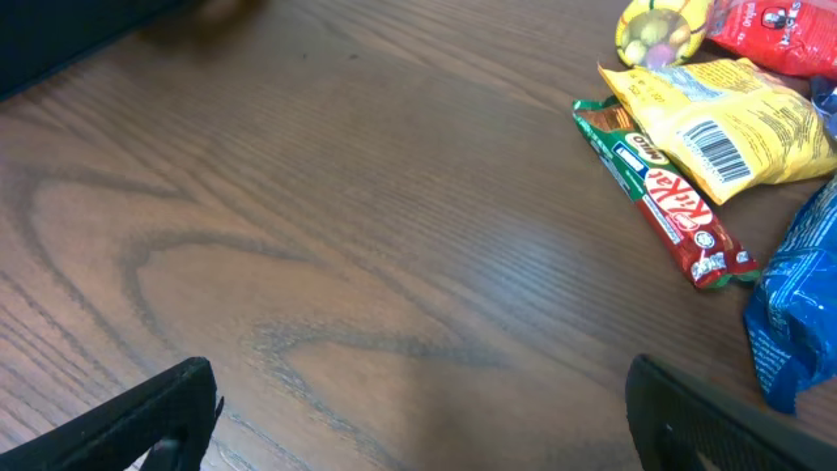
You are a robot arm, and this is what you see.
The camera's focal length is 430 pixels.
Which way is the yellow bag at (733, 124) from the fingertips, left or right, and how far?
16.9cm to the right
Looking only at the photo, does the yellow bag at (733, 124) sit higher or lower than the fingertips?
higher
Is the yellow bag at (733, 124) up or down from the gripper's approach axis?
up
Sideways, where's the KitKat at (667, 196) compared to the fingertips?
13.4cm to the right
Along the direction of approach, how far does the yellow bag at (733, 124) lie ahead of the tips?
15.8cm
